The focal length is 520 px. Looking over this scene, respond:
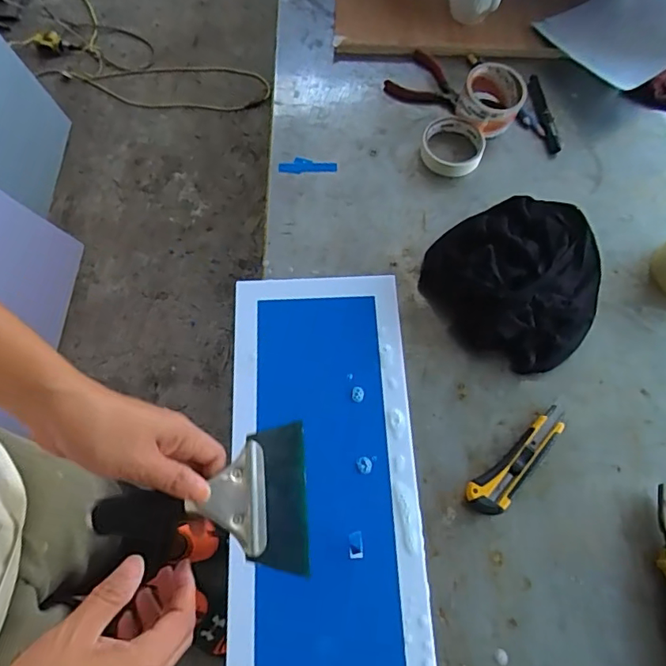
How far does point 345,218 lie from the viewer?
0.700 m

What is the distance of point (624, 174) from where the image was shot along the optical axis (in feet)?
2.398

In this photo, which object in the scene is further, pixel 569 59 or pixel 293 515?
pixel 569 59

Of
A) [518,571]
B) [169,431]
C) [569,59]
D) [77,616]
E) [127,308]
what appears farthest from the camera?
[127,308]

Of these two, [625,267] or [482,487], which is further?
[625,267]

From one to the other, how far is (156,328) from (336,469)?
1.021 metres

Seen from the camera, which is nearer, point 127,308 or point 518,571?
point 518,571

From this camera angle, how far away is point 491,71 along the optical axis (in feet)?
2.392

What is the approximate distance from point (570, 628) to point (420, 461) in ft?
0.700

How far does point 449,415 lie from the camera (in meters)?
0.599

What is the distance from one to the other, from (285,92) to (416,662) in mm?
760

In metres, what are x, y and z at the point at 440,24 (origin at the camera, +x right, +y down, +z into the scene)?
(0.176, -0.503, 0.850)

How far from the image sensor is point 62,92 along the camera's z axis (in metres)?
1.702

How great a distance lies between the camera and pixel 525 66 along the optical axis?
0.784m

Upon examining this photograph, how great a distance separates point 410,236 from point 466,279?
0.383 ft

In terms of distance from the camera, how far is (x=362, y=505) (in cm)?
56.2

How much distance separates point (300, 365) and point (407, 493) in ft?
0.619

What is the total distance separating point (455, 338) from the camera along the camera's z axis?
637mm

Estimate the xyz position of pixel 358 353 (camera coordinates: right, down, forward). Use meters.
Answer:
(0.031, 0.025, 0.623)

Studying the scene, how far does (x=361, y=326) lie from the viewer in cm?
63.8

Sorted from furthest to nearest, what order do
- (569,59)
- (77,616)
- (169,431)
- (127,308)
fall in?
(127,308) > (569,59) > (169,431) > (77,616)

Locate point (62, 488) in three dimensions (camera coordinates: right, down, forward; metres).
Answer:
(-0.274, 0.158, 0.530)

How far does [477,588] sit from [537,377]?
24.2 cm
